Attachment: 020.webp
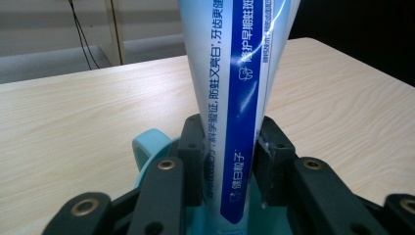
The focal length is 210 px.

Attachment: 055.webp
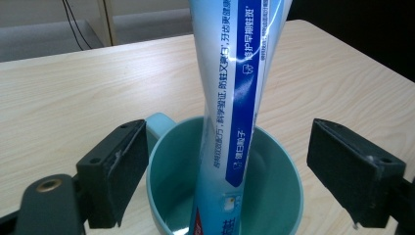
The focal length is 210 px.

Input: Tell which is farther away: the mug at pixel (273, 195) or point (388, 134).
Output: Point (388, 134)
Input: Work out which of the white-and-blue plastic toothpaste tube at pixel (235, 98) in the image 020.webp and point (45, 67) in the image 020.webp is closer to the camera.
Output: The white-and-blue plastic toothpaste tube at pixel (235, 98) in the image 020.webp
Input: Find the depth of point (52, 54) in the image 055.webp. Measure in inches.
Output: 50 inches
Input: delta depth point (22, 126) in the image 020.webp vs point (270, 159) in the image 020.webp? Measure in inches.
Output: 6 inches
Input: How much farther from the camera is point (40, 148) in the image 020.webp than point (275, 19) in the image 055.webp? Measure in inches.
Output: 5 inches
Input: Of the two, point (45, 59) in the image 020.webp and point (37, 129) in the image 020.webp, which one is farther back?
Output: Point (45, 59) in the image 020.webp
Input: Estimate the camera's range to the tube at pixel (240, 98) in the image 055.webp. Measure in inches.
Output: 4 inches
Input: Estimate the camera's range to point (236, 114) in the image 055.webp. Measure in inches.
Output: 4 inches
